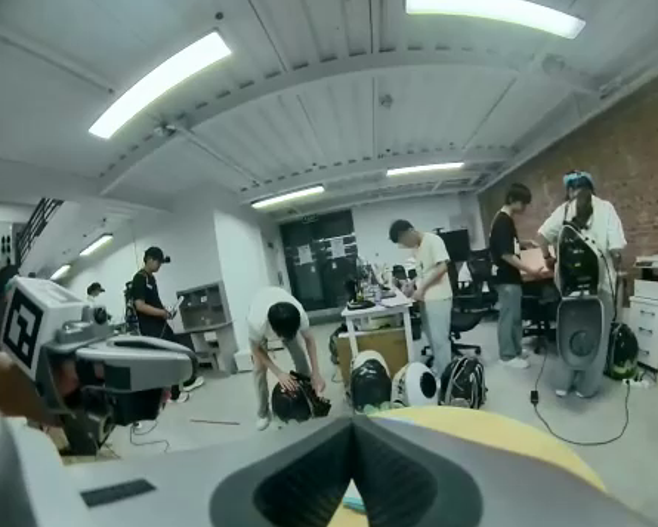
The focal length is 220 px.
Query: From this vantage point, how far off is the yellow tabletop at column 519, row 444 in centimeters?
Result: Around 25 cm
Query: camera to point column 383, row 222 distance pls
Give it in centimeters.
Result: Around 499 cm
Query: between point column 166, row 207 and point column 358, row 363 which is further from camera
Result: Point column 166, row 207
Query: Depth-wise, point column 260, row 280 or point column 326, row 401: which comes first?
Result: Point column 326, row 401
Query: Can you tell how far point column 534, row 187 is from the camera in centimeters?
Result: Around 282 cm
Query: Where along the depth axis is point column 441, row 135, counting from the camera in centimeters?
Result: Around 300 cm
